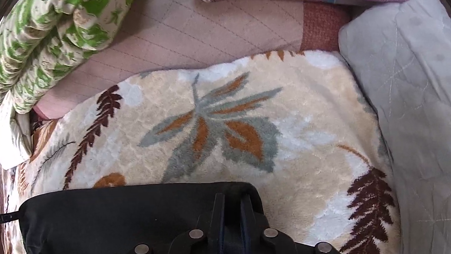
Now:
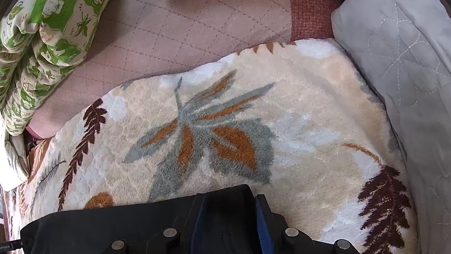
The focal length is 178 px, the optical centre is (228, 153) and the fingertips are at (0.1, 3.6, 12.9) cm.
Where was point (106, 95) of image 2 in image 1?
[123, 82]
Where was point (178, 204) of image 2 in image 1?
[194, 191]
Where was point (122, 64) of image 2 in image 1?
[143, 54]
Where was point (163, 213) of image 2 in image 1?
[178, 197]
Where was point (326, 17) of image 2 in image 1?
[335, 32]
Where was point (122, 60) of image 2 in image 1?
[143, 51]
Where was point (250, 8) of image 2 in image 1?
[267, 18]
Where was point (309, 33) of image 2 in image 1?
[317, 45]
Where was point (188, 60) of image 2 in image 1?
[205, 58]
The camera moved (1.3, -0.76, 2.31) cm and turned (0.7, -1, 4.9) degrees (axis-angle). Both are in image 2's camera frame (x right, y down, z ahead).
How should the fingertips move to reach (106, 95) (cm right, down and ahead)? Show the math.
Same point in image 1: (123, 82)
Lens distortion: too large to triangulate
Depth ~ 22.0 cm
Right of the camera ~ -19.2 cm
Down from the camera ~ -9.1 cm
Offset = (right, down, depth) - fingertips = (-19.2, -9.1, 22.0) - (0.1, 3.6, 12.9) = (-19.3, -12.7, 9.1) cm
Between the fingers? no
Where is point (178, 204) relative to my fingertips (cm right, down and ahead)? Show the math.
Same point in image 1: (194, 191)
Lens distortion: too large to triangulate
Depth ~ 14.0 cm
Right of the camera ~ -4.2 cm
Down from the camera ~ 4.3 cm
Offset = (right, down, depth) - fingertips = (-4.2, 4.3, 14.0) - (0.1, 3.6, 12.9) = (-4.3, 0.7, 1.1) cm
Between the fingers? maybe
